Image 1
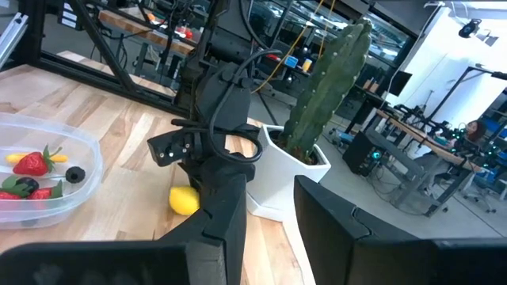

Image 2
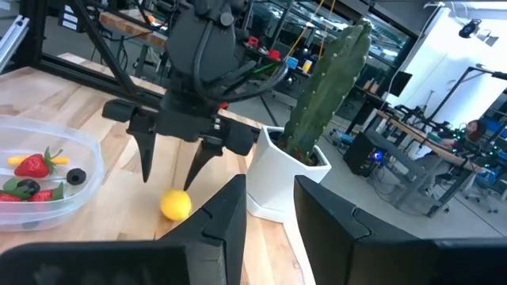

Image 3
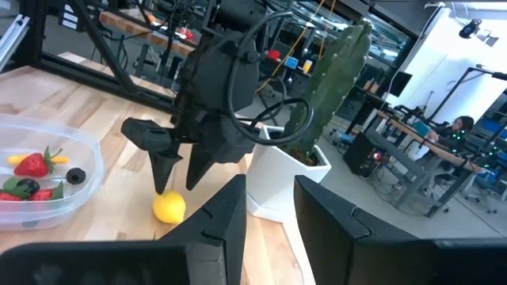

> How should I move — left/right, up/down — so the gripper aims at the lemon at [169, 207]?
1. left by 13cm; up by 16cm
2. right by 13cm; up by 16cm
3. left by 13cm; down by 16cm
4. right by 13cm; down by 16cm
3
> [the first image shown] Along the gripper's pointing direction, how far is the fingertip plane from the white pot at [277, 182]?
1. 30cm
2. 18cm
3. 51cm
1
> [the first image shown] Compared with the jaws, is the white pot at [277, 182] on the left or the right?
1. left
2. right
2
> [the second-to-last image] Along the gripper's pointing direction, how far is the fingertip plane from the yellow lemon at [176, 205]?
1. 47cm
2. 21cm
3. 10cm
2
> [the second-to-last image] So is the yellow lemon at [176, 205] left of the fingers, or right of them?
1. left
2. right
1
